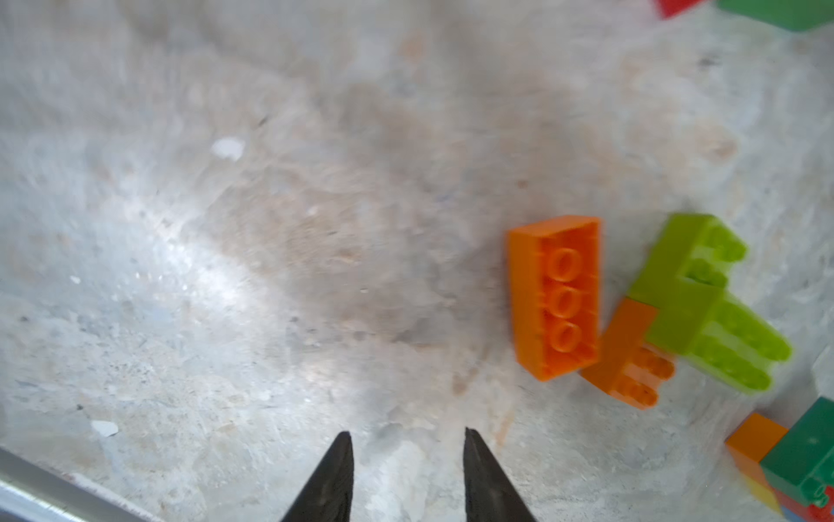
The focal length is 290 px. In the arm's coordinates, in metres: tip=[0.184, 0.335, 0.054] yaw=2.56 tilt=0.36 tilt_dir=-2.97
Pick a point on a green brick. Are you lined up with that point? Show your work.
Green brick: at (696, 252)
Going straight down, the gripper lands at: (383, 372)
Gap right in the picture ≈ 0.155 m
Gap up in the picture ≈ 0.049 m
Picture right, in the arm's axes = (cos(yaw), sin(yaw)) = (cos(2.56), sin(2.56)) = (-0.836, 0.549)
Picture up, in the arm's axes = (-sin(yaw), cos(yaw)) = (-0.549, -0.836)
Move = gap right × picture right + gap up × picture up = 0.155 × (-0.836, 0.549) + 0.049 × (-0.549, -0.836) = (-0.156, 0.044) m
Goal = tip + move = (0.184, 0.335) + (-0.156, 0.044) = (0.028, 0.379) m
Distance to move = √((-0.156)² + 0.044²) = 0.162 m
Lined up (within 0.02 m)? 0.162 ≥ 0.02, so no
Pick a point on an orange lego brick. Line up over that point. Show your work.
Orange lego brick: at (554, 249)
Going straight down, the gripper lands at: (383, 372)
Gap right in the picture ≈ 0.069 m
Gap up in the picture ≈ 0.054 m
Picture right, in the arm's axes = (cos(yaw), sin(yaw)) = (cos(2.56), sin(2.56)) = (-0.836, 0.549)
Picture up, in the arm's axes = (-sin(yaw), cos(yaw)) = (-0.549, -0.836)
Move = gap right × picture right + gap up × picture up = 0.069 × (-0.836, 0.549) + 0.054 × (-0.549, -0.836) = (-0.087, -0.007) m
Goal = tip + move = (0.184, 0.335) + (-0.087, -0.007) = (0.097, 0.328) m
Distance to move = √((-0.087)² + (-0.007)²) = 0.087 m
Lined up before the move (within 0.02 m)? 0.087 ≥ 0.02, so no
